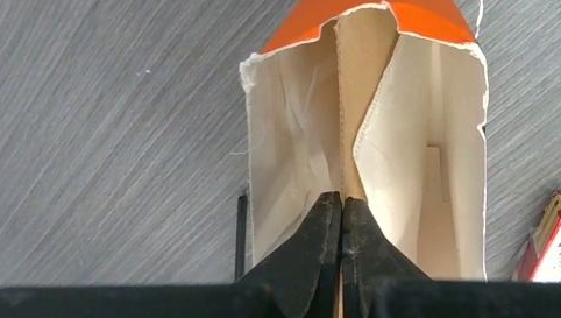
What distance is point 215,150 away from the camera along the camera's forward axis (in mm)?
301

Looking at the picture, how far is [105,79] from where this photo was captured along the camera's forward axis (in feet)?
0.973

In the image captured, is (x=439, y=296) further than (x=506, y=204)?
No

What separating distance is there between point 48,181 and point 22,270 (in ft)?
0.307

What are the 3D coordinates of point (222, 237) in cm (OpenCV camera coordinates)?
(-3.6, 5.0, 33.2)

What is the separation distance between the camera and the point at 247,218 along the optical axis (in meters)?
0.318

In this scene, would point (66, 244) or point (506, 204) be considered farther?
point (66, 244)

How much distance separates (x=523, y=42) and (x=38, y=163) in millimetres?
297

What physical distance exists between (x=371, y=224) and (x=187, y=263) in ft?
0.850

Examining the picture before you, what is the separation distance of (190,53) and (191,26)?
0.58 inches

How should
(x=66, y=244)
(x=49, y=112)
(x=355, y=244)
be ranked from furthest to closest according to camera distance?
(x=66, y=244)
(x=49, y=112)
(x=355, y=244)

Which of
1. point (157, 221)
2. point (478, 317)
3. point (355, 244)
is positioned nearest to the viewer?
point (478, 317)

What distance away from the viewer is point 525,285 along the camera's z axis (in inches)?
1.28

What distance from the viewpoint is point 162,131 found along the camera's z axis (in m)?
0.304

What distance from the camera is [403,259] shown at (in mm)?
91

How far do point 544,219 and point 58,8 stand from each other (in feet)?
0.937

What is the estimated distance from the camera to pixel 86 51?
0.953ft

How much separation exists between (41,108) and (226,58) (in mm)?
125

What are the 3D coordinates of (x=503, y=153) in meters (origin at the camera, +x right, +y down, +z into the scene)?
(0.118, -0.003, 0.254)

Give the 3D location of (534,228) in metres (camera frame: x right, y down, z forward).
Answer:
(0.144, 0.040, 0.270)

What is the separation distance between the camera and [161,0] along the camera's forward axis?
264 mm

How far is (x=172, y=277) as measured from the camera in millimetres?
362
